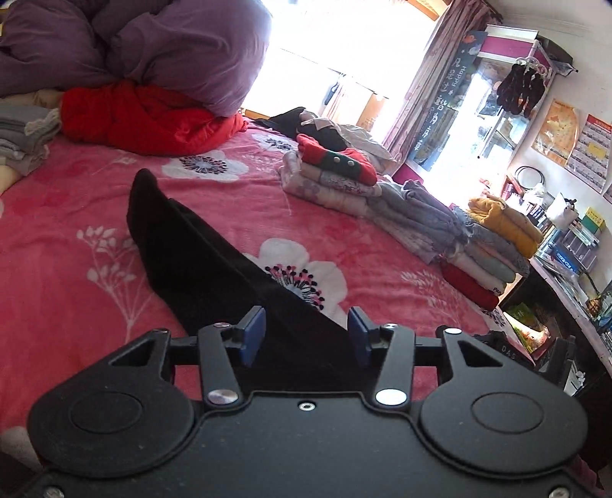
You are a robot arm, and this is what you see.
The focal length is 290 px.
Operator: Nearer to camera: the spot at pixel [456, 228], or the spot at pixel [338, 100]?
A: the spot at pixel [456, 228] B: the spot at pixel [338, 100]
Robot: A
Operator: Of the spot at pixel [333, 109] and the spot at pixel [370, 308], which lies nearer to the camera?
A: the spot at pixel [370, 308] B: the spot at pixel [333, 109]
Robot: A
Operator: Depth to the spot at pixel [277, 84], please.
A: 9.8 feet B: 19.8 feet
Robot: A
Operator: how far away is the spot at pixel [333, 109] from the spot at pixel [370, 308]
A: 19.2 feet B: 6.0 feet C: 10.8 feet D: 3.4 feet
Robot: C
Operator: Would you say the spot at pixel [306, 91] or the spot at pixel [287, 18] is farther from the camera?
A: the spot at pixel [287, 18] B: the spot at pixel [306, 91]
Robot: B
